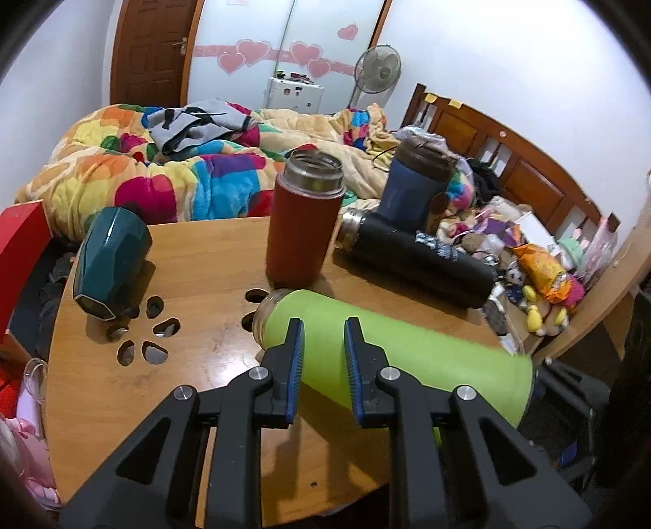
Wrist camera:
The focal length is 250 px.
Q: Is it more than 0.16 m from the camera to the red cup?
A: yes
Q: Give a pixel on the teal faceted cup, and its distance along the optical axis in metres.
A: x=112, y=264, 0.151 m
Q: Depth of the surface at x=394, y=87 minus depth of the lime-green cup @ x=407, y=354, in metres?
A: 1.465 m
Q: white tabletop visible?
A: no
